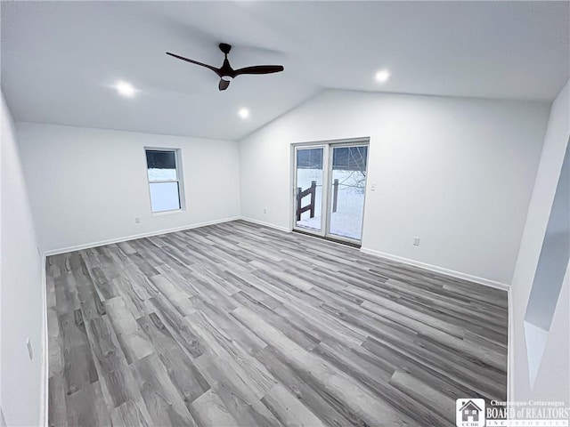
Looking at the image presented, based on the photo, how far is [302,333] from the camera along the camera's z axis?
2041mm

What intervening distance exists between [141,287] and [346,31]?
3.41m

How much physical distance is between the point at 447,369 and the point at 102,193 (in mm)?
5440

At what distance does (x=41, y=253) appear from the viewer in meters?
3.48

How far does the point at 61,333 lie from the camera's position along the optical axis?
6.64 ft

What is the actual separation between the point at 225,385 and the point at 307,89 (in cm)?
412

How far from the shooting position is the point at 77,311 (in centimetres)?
232

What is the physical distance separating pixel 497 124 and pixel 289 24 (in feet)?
8.38

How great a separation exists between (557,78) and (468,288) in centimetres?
222

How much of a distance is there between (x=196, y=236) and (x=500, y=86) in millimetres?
5057

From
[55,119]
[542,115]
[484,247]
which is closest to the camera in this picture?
[542,115]

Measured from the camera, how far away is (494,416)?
54.9 inches

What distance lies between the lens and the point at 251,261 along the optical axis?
355 cm

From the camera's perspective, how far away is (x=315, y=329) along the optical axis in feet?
6.85

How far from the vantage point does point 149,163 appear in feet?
15.8

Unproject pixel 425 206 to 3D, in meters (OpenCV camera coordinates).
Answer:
(1.99, -0.09, 3.22)

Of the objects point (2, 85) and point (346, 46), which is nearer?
point (346, 46)

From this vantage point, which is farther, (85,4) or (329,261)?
(329,261)

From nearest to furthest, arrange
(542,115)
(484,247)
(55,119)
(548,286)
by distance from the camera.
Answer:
(548,286), (542,115), (484,247), (55,119)

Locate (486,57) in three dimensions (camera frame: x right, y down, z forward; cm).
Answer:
(152, -118, 171)

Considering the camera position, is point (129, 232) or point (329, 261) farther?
point (129, 232)

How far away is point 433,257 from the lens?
3.23 meters

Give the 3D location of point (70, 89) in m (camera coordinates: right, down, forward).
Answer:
(-2.68, -1.55, 2.84)
